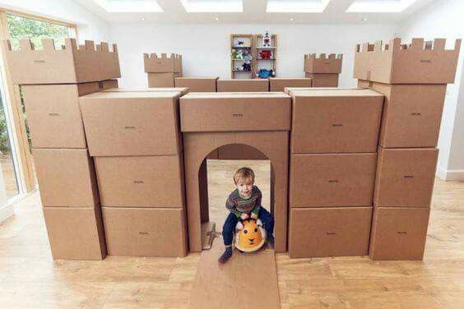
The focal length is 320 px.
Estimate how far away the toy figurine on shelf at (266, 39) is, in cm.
552.3
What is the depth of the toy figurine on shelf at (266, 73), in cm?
564.5
